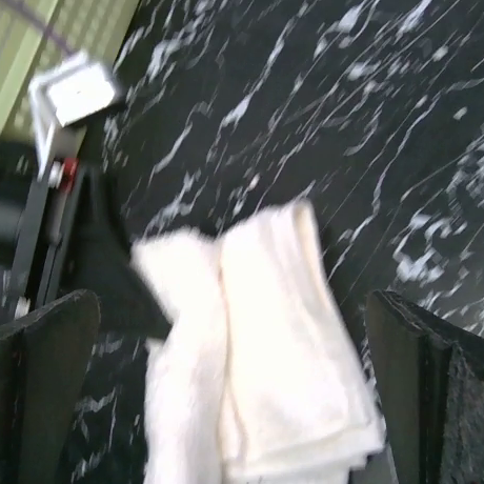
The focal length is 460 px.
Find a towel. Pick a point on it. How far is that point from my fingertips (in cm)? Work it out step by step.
Where the fingertips would meet: at (230, 299), depth: about 14.9 cm
Towel: at (279, 426), depth: about 26.3 cm
Ahead = object depth - fingertip depth = 26.3 - 14.9 = 11.4 cm
Right of the fingertips: about 2.2 cm
Down from the fingertips: about 8.7 cm
Total distance = sqrt(ahead^2 + right^2 + down^2) = sqrt(11.4^2 + 2.2^2 + 8.7^2) = 14.5 cm
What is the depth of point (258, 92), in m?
0.366
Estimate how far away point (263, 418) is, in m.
0.269
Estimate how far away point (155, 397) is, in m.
0.269
